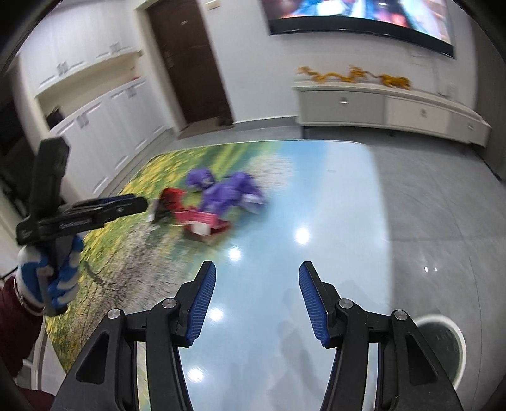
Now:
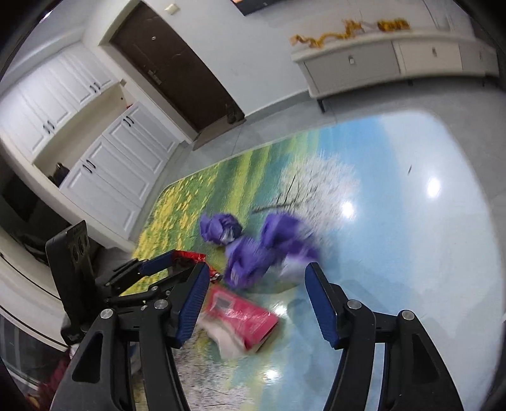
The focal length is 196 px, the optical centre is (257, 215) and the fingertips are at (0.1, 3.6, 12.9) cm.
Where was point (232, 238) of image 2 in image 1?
[211, 182]
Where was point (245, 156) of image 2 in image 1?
[229, 145]
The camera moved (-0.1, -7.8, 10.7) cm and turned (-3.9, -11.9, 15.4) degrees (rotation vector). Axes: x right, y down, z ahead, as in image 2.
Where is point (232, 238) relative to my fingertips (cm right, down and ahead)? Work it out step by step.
In image 1: (211, 182)
Lens distortion: small
Without the rotation = (211, 182) rotated by (3.9, 11.9, -15.4) degrees = (243, 177)
Shift in y = 177 - 238 = -61 px
Pixels from centre = 177 - 215 = -38 px
Depth = (focal length * move down - pixels from centre * move ahead) / shift = (196 * (-7.8) - (-38) * 10.7) / (-61) = (-1528.8 - (-406.6)) / (-61) = -1122.2 / (-61) = 18.4 cm
Right of the camera = (x - centre x) * depth / focal length = (232 - 257) * 18.4 / 196 = -2.3 cm
Down from the camera = (y - centre y) * depth / focal length = (238 - 215) * 18.4 / 196 = 2.2 cm
Offset = (right, down, depth) - fingertips = (-2.3, 2.2, 18.4) - (0.1, 3.6, 12.9) = (-2.4, -1.4, 5.5) cm
Between the fingers? no
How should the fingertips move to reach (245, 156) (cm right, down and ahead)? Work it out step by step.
In image 1: (229, 145)
Lens distortion: too large to triangulate
Depth by eye ≈ 30.8 cm
Right of the camera ≈ -1.9 cm
Down from the camera ≈ -9.7 cm
Offset = (right, down, depth) - fingertips = (-1.9, -9.7, 30.8) - (0.1, 3.6, 12.9) = (-2.0, -13.3, 17.9) cm
Between the fingers? no
